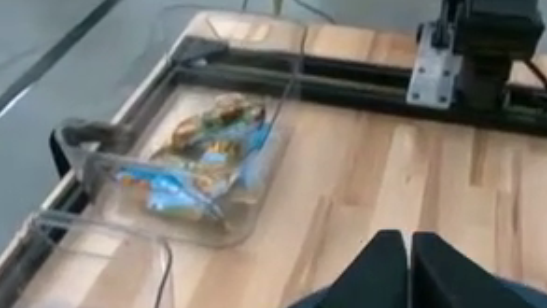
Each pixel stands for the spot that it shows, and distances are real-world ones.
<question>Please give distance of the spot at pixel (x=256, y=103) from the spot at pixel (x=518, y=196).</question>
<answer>293 millimeters</answer>
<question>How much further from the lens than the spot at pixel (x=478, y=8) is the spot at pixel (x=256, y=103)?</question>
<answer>95 millimeters</answer>
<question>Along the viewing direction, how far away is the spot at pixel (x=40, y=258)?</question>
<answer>562 millimeters</answer>
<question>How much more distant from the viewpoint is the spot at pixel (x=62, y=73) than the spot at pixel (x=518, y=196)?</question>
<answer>1804 millimeters</answer>
